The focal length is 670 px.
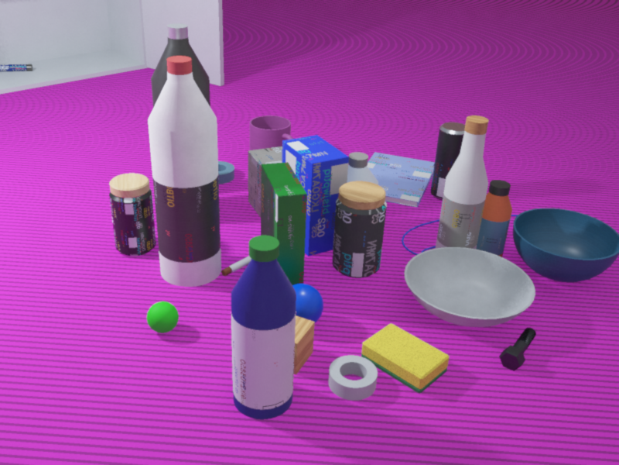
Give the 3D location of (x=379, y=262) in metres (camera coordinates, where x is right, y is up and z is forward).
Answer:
(0.103, -0.044, 0.990)

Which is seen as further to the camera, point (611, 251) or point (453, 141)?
point (453, 141)

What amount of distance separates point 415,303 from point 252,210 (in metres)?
0.358

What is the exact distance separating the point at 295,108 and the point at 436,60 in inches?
25.54

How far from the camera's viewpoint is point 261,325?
2.202 ft

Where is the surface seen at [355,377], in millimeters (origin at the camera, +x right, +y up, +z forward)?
(55, -173, 799)

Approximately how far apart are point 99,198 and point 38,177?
0.492 ft

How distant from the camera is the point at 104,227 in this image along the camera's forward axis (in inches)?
42.78

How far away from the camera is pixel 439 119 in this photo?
1593 millimetres

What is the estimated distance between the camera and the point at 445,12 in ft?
8.807

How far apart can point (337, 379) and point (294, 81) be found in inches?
46.87

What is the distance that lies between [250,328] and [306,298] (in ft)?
0.595

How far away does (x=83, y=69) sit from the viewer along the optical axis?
1.795 meters

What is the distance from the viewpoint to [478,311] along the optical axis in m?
0.918

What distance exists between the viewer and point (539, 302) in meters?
0.950

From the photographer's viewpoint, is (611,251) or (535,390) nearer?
(535,390)

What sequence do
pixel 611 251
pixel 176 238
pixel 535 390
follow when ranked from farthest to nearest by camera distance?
pixel 611 251
pixel 176 238
pixel 535 390

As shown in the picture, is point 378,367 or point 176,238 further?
point 176,238

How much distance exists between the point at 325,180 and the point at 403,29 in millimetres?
1585

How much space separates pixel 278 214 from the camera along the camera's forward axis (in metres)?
0.850

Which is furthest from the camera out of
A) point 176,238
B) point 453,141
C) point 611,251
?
point 453,141

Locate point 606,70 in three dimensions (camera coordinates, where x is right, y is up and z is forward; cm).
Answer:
(89.9, 49.1, 203.3)

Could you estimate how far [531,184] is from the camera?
4.254 ft
